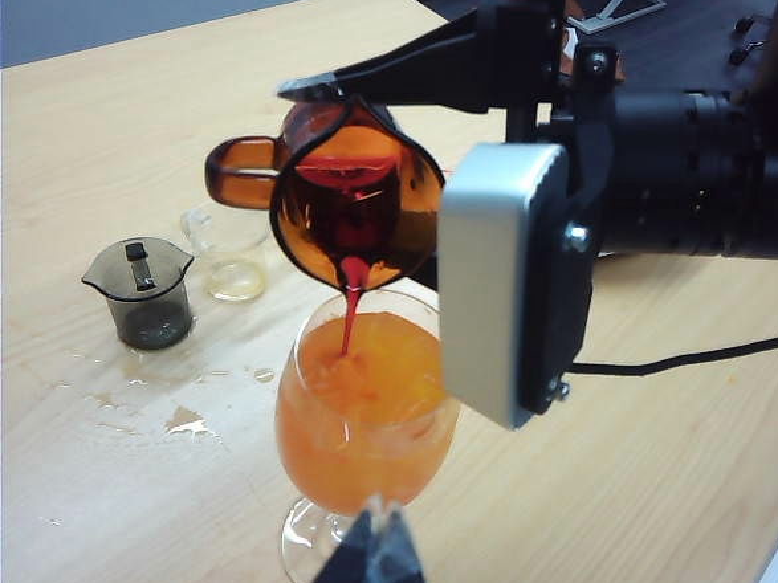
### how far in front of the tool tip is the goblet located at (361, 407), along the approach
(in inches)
4.3

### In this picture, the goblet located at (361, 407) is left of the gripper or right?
left

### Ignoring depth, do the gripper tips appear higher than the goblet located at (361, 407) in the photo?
no

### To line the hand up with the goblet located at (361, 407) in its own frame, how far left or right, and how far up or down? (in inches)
left 0.8; down 2.5

